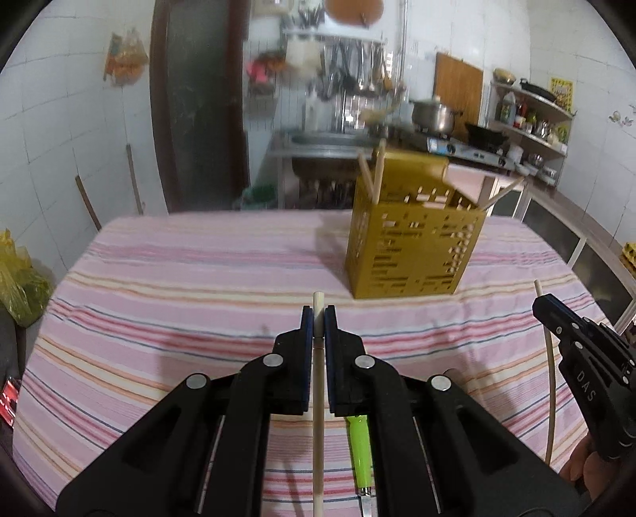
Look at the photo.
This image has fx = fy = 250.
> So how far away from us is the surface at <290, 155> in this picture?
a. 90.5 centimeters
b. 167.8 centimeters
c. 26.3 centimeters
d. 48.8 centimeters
a. 90.5 centimeters
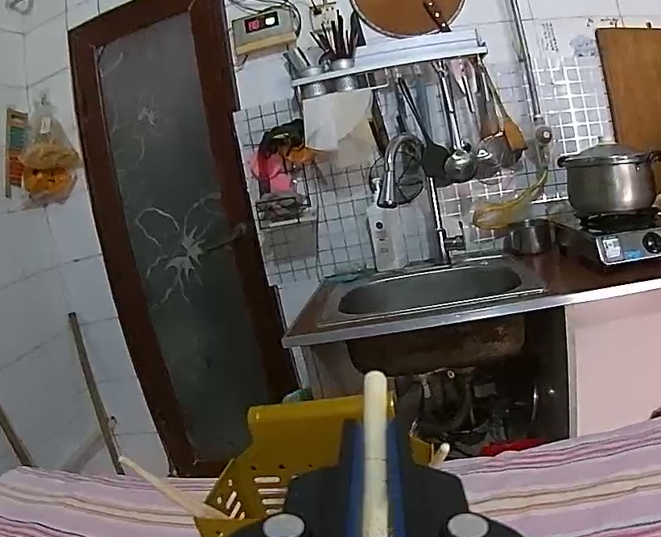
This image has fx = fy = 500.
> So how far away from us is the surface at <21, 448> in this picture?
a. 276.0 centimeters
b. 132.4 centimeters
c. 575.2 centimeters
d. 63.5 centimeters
b. 132.4 centimeters
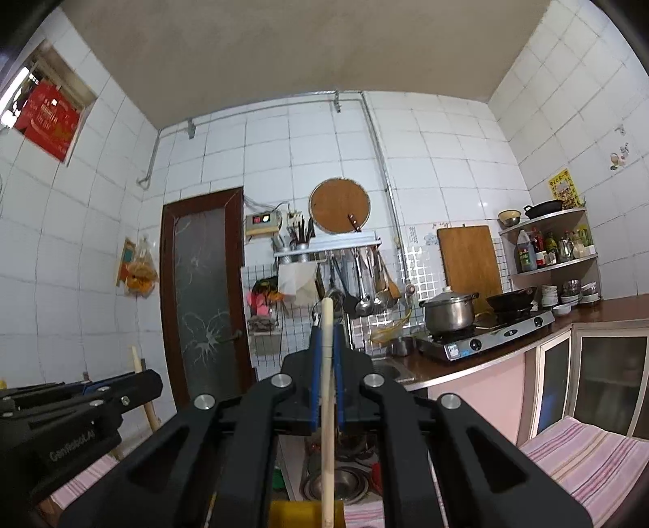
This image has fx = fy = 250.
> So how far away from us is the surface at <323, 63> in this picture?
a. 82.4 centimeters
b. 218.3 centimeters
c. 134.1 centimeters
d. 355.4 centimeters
c. 134.1 centimeters
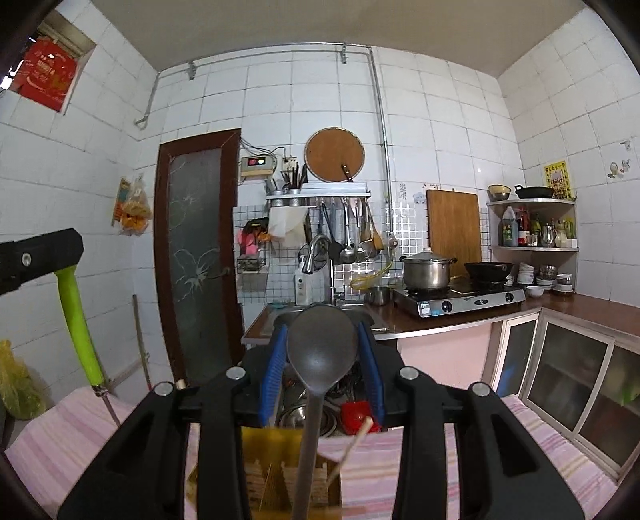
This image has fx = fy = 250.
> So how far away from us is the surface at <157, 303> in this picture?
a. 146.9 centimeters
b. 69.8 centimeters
a. 146.9 centimeters
